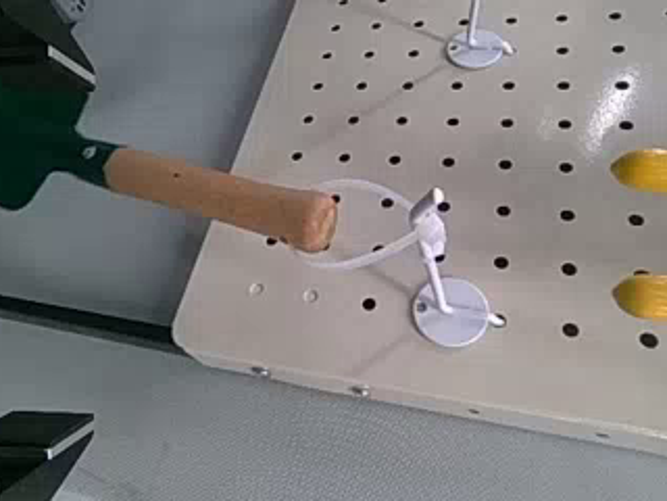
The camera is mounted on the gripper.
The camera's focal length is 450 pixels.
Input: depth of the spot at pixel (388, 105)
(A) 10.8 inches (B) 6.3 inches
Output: A
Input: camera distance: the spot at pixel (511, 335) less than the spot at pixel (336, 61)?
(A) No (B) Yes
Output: B
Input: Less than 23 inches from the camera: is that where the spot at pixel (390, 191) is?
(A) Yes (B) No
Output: A
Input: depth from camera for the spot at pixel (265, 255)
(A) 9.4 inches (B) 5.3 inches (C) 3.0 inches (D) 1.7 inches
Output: A
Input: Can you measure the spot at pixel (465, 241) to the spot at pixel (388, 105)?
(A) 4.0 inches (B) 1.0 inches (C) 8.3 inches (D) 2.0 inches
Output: A
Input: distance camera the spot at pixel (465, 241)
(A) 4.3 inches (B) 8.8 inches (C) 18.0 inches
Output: B
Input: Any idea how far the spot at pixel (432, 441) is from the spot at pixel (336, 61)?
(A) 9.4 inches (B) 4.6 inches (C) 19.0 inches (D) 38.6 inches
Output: A
